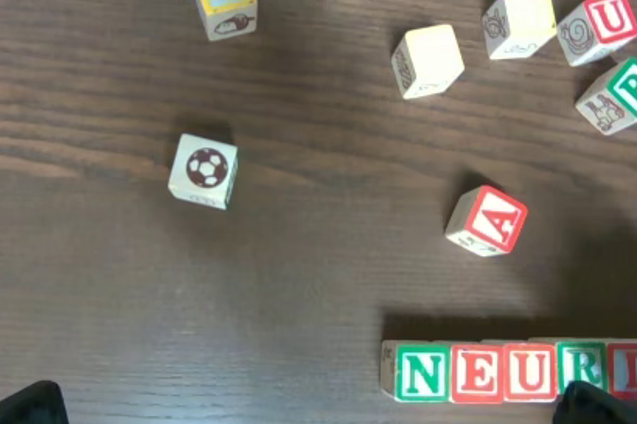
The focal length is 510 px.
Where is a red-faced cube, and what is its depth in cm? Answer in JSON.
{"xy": [477, 359], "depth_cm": 26.8}
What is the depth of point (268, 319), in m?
0.287
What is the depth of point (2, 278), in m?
0.273
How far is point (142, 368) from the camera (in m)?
0.276
